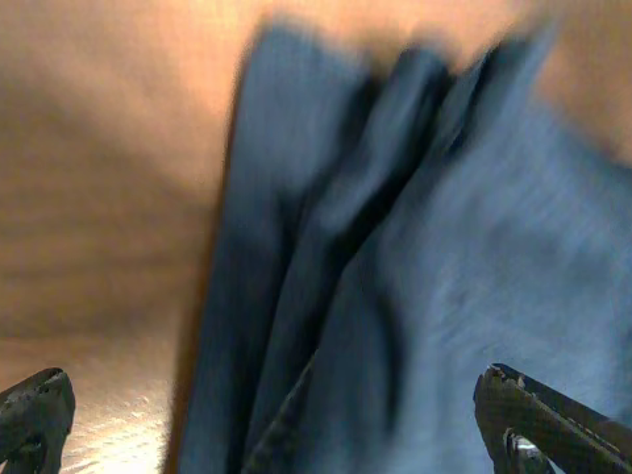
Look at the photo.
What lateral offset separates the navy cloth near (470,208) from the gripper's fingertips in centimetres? right by 9.1
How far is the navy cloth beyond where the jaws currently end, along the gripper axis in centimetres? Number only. 11.3
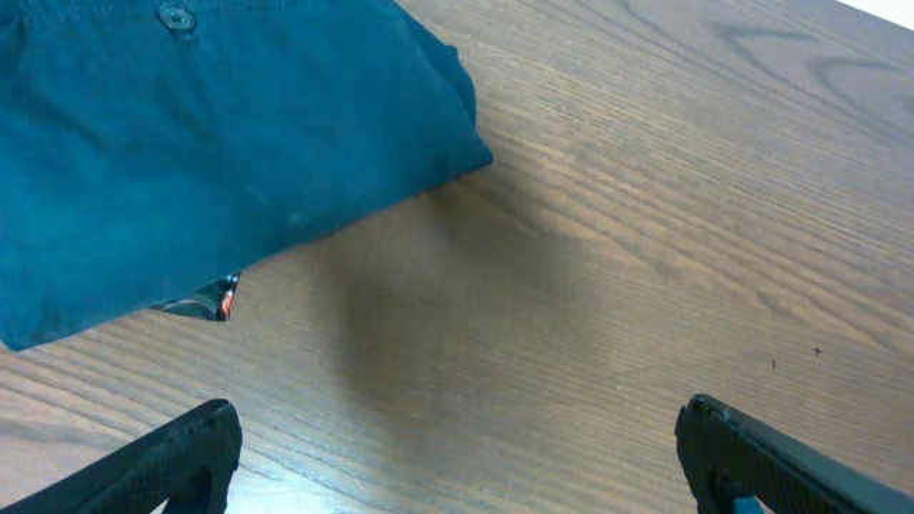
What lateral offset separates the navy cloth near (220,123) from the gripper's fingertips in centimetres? left by 11.0
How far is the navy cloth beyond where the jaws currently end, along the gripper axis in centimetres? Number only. 14.6
